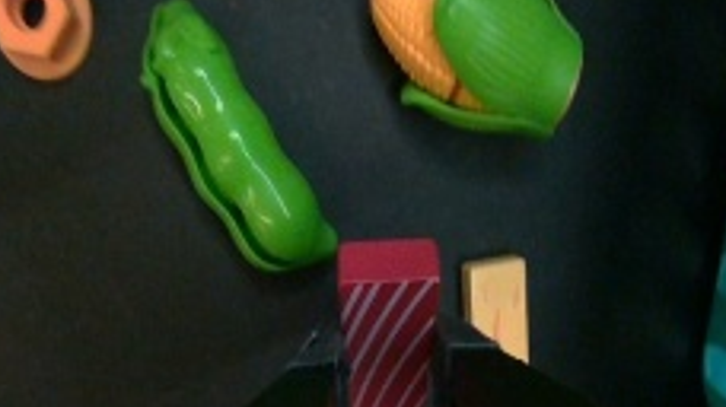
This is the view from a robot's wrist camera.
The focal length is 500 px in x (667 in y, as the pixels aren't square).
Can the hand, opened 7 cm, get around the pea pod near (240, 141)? Yes
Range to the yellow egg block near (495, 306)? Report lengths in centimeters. Approximately 20.8 cm
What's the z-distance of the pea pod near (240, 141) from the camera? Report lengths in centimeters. Approximately 16.7 cm
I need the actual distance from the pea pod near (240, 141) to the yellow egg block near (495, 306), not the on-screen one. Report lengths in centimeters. Approximately 11.3 cm
